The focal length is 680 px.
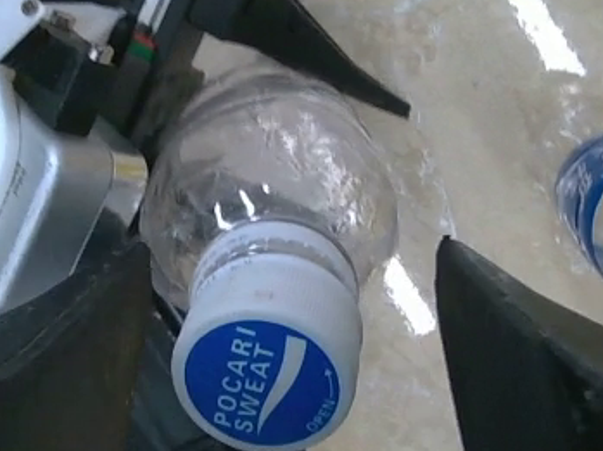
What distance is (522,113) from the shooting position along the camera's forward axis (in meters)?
0.384

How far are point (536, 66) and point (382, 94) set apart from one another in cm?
15.8

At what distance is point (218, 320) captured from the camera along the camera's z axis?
105mm

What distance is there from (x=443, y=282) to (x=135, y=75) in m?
0.100

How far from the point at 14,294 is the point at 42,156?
0.030 metres

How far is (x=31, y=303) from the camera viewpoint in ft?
0.343

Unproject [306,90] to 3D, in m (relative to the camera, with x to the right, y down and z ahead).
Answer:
(0.001, -0.034, 0.167)

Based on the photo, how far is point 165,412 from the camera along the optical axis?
0.486 meters

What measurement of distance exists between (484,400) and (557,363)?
31 mm

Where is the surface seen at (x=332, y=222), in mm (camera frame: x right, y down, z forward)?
(6, -1, 143)

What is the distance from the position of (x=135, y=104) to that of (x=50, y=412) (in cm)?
11.0

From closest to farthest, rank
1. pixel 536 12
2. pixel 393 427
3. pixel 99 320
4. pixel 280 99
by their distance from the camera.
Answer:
1. pixel 99 320
2. pixel 280 99
3. pixel 536 12
4. pixel 393 427

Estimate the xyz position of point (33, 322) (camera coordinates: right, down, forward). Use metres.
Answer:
(-0.038, 0.013, 0.096)

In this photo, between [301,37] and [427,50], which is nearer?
[301,37]

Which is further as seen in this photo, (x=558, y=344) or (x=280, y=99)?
(x=280, y=99)

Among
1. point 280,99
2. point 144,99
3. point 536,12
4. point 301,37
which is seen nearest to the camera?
point 280,99

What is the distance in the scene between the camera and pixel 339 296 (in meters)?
0.115

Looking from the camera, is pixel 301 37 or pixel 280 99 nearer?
pixel 280 99

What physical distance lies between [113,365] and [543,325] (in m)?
0.071

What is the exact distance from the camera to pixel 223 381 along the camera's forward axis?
0.108 m

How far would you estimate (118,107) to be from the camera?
18.2 cm

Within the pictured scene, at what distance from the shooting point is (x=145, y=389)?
1.587 feet

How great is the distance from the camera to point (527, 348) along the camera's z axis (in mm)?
90
